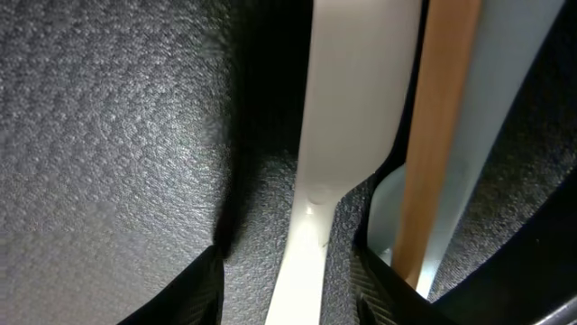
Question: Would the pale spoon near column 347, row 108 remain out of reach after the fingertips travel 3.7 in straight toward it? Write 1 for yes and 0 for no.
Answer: 0

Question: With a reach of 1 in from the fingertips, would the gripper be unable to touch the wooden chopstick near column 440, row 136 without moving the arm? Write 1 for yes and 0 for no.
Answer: 1

